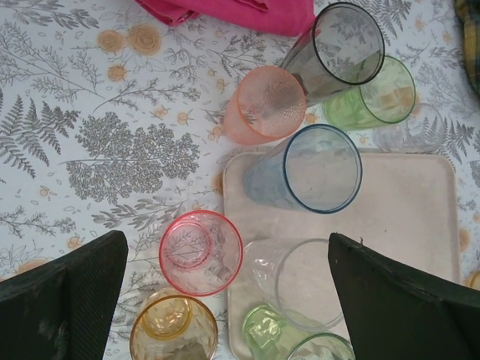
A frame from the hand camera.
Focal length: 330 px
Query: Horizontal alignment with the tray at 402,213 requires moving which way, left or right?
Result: Right.
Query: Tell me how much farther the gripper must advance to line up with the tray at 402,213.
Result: 22 cm.
